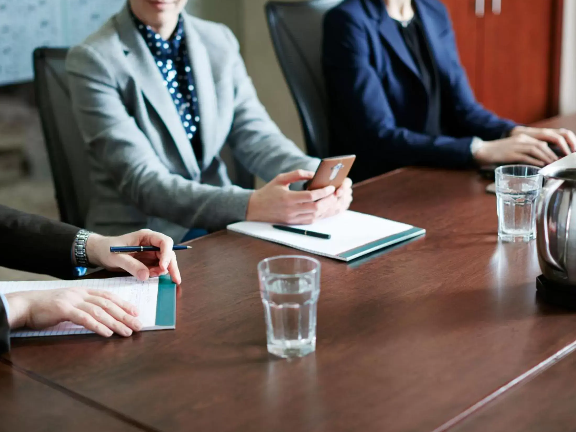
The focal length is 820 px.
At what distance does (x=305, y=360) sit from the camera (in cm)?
105

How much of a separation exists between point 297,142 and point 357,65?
173 cm

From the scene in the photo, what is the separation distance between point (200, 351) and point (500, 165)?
3.87ft

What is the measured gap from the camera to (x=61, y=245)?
1.43 meters

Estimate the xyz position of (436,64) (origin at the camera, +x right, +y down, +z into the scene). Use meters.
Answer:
(0.44, -0.46, 2.47)

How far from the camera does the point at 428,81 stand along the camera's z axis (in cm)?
246

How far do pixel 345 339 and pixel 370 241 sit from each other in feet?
1.32

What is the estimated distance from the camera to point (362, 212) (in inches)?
67.1

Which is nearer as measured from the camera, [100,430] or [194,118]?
[100,430]

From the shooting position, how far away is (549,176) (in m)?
1.21

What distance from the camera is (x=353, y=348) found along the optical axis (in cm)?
108

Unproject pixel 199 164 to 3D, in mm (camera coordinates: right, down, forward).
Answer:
(-231, -135, 2148)

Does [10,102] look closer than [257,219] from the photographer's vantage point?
No

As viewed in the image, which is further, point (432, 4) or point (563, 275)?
point (432, 4)

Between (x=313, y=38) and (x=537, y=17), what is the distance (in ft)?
7.36

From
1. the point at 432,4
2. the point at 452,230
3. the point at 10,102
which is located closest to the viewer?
the point at 452,230

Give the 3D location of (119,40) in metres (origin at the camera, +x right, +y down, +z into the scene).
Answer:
(-0.40, -0.42, 1.98)

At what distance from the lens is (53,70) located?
1.99 m

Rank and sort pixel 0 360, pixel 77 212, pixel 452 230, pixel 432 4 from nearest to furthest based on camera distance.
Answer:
1. pixel 0 360
2. pixel 452 230
3. pixel 77 212
4. pixel 432 4

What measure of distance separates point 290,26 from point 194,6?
1656mm

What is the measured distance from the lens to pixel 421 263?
1.40 m

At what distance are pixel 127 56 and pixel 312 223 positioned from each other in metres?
0.69

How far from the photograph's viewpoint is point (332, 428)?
88 cm
